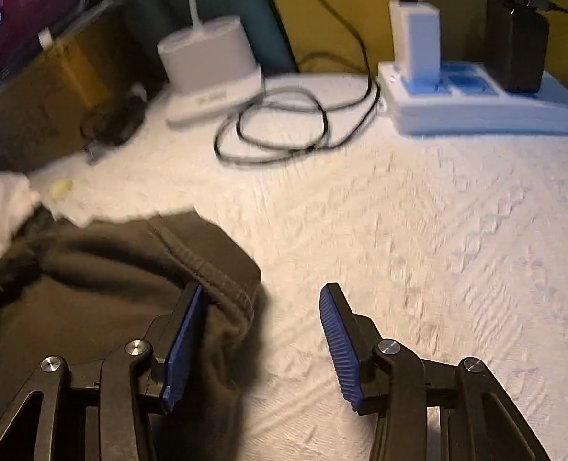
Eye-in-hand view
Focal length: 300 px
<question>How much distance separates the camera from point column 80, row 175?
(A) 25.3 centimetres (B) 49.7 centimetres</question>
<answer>A</answer>
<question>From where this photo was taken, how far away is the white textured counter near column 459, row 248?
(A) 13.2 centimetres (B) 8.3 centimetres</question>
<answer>A</answer>
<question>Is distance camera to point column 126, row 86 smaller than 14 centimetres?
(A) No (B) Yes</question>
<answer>A</answer>
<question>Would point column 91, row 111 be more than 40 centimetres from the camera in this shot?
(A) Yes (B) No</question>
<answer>B</answer>
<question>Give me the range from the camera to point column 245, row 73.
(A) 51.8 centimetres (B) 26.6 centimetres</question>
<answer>B</answer>
